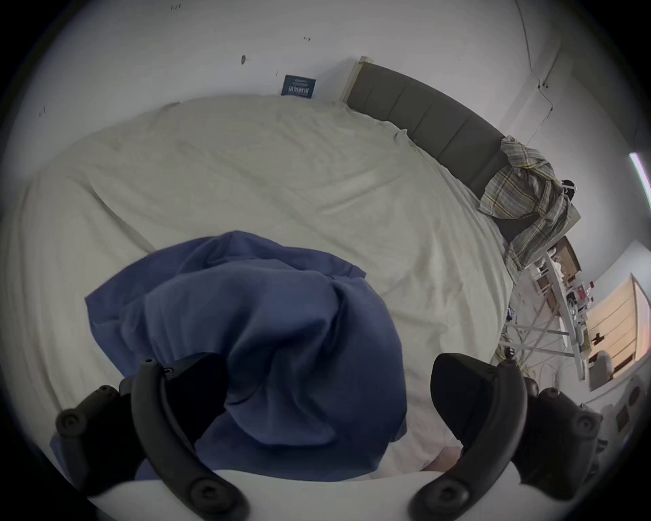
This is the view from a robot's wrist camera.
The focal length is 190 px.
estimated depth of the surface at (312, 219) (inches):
10.5
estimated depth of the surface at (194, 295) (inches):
3.6
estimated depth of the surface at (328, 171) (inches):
13.7
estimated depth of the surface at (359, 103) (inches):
30.1
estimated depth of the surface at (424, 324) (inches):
9.2
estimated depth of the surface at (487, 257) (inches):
15.9
